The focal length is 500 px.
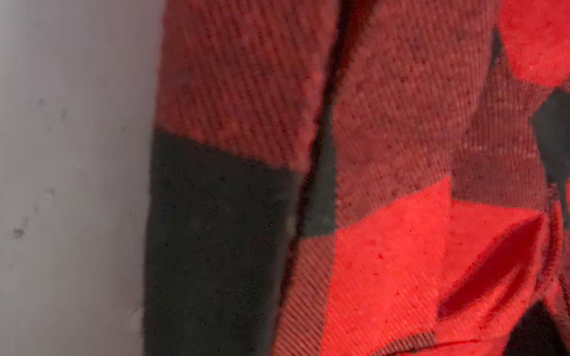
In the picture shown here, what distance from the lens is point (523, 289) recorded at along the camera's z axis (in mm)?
139

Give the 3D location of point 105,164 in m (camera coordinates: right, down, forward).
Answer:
(-0.033, -0.002, 0.088)

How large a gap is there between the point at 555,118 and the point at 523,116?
0.014m

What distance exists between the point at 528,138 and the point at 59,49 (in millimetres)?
106

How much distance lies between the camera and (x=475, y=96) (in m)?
0.099

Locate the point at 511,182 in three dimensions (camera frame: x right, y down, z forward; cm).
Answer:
(5.1, 0.2, 13.1)

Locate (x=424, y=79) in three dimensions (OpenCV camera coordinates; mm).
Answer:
(21, -14, 88)

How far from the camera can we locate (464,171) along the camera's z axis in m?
0.120

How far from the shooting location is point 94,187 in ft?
0.287

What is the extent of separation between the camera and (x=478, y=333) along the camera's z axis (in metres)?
0.140

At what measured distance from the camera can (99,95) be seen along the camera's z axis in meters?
0.084

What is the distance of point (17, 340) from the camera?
8.5cm

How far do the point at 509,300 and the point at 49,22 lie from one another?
124 mm

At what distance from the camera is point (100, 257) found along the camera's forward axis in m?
0.093

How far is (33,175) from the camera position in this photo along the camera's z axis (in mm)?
79
